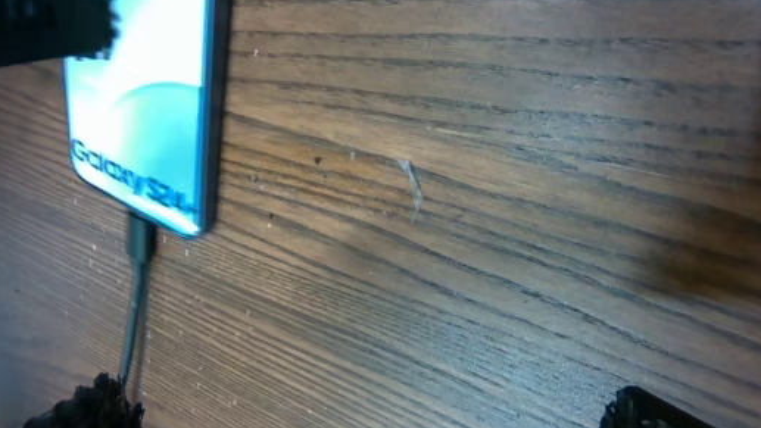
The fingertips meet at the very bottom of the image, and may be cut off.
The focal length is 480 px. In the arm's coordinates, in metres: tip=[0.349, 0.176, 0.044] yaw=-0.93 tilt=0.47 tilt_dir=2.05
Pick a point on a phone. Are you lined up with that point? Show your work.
Phone: pixel (144, 91)
Spot straight below the gripper: (462, 299)
Offset right in the image ≈ -0.115 m
Offset up in the image ≈ 0.055 m
Image right, in the arm's axes = (cos(yaw), sin(yaw)) = (cos(-0.93), sin(-0.93)) = (0.598, -0.802)
Image up, in the arm's axes = (-sin(yaw), cos(yaw)) = (0.802, 0.598)
Move = offset right × image right + offset up × image up = -0.115 × (0.598, -0.802) + 0.055 × (0.802, 0.598) = (-0.025, 0.125) m
Target = tip + move = (0.349, 0.176) + (-0.025, 0.125) = (0.324, 0.301) m
Length of the move = √((-0.025)² + 0.125²) = 0.127 m
Lined up (within 0.02 m)? 0.127 ≥ 0.02, so no
